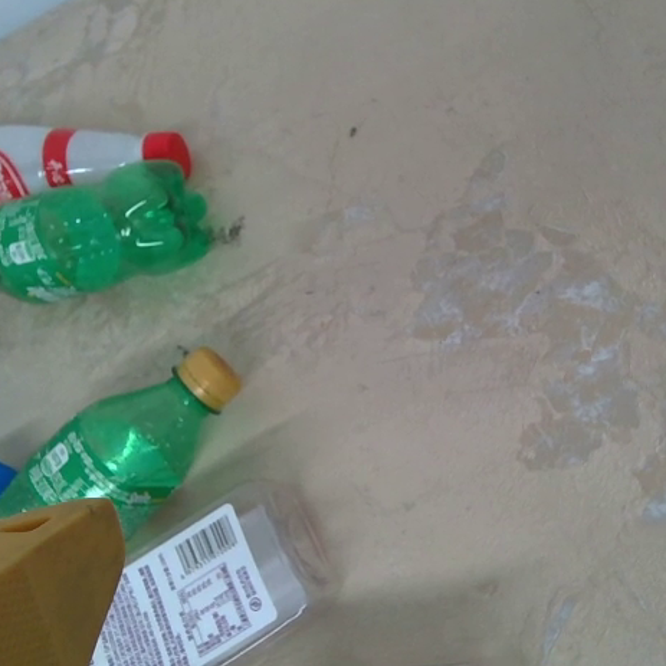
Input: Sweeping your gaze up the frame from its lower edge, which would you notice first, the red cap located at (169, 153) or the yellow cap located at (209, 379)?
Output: the yellow cap
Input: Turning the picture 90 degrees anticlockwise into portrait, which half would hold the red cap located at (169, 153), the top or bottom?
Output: bottom
